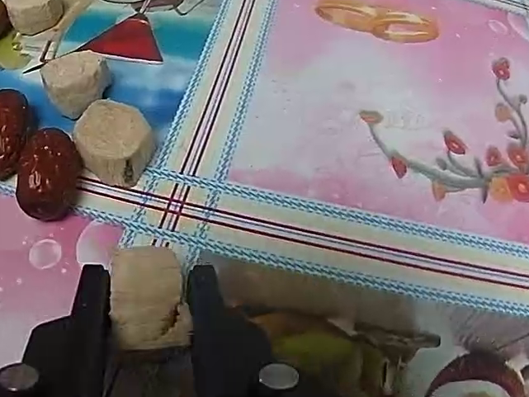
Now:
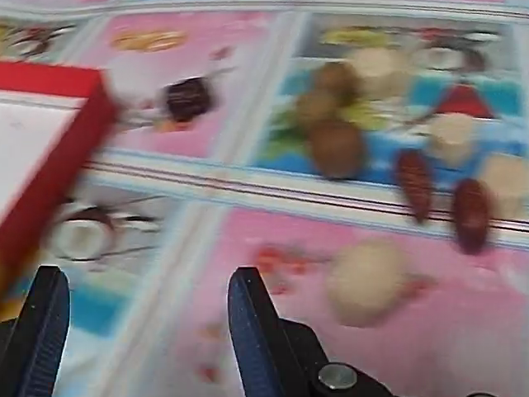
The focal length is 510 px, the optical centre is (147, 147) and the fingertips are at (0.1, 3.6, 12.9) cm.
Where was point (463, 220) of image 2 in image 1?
[25, 178]
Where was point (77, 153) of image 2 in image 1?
out of view
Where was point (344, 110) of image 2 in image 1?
out of view
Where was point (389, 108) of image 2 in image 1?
[37, 44]
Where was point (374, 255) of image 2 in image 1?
out of view
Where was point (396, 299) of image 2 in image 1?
out of view
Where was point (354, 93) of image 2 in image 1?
[10, 27]
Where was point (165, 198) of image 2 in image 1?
out of view
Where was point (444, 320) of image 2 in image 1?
out of view
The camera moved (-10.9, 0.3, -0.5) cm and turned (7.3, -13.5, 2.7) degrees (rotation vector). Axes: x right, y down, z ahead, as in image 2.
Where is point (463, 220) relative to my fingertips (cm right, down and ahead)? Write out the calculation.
In image 1: (25, 178)
Lens distortion: too large to triangulate
Depth by eye ~ 14.9 cm
Right of the camera ~ 10.8 cm
Down from the camera ~ 2.5 cm
Offset = (right, down, depth) - fingertips = (10.8, 2.5, 14.9) - (0.1, 3.6, 12.9) = (10.7, -1.1, 2.0) cm
Would closing now pinch that exact spot? no
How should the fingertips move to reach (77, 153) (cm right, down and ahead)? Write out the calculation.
In image 1: out of view, so can't triangulate
Depth by eye ~ 24.3 cm
Right of the camera = (x - centre x) * depth / focal length = (77 - 147) * 24.3 / 510 = -3.3 cm
Down from the camera = (y - centre y) * depth / focal length = (153 - 147) * 24.3 / 510 = 0.3 cm
Offset = (right, down, depth) - fingertips = (-3.3, 0.3, 24.3) - (0.1, 3.6, 12.9) = (-3.4, -3.3, 11.4) cm
Would closing now pinch that exact spot? no
